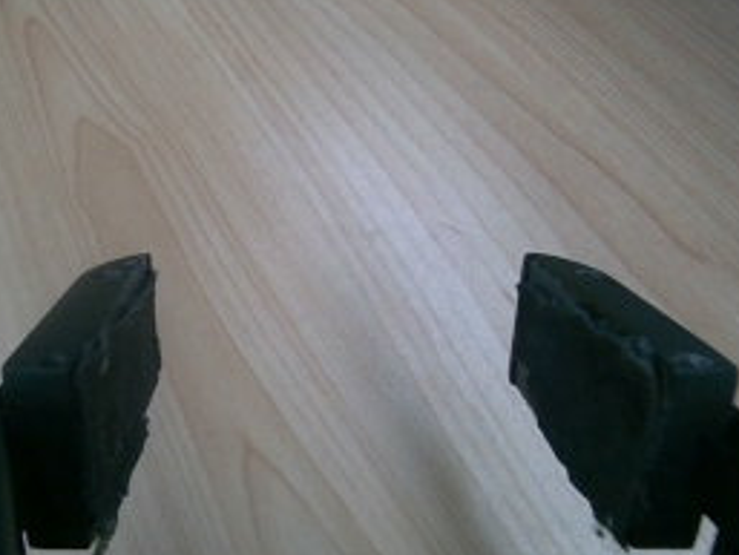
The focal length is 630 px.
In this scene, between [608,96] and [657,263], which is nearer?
[657,263]

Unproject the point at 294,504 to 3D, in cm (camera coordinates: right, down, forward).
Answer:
(-1.9, 5.7, 15.7)

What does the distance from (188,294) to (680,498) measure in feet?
0.449

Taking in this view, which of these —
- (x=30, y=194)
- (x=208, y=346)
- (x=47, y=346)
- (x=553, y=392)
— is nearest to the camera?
(x=47, y=346)

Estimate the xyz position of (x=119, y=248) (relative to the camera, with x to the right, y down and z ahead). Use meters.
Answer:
(-0.078, -0.009, 0.186)

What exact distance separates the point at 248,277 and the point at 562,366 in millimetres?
109

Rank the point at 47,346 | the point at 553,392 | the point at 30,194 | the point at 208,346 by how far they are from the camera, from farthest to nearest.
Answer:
the point at 30,194
the point at 208,346
the point at 553,392
the point at 47,346

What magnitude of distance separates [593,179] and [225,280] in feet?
0.360

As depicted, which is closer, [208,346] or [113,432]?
[113,432]

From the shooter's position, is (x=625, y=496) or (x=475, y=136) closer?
(x=625, y=496)

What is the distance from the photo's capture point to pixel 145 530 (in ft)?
0.508

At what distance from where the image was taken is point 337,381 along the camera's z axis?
0.552 ft

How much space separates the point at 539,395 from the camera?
0.099 metres

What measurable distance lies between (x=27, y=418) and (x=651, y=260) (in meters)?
0.160

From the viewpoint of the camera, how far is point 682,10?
21.0cm

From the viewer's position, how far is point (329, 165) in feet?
0.635

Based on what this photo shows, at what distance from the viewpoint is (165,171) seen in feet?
0.642

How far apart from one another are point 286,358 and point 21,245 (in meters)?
0.096

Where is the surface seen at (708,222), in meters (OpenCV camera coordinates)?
(0.090, -0.015, 0.181)

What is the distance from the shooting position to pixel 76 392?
0.214ft

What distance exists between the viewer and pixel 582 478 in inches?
3.46

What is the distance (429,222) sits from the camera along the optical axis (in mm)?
185

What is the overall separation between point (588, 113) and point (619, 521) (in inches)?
5.70
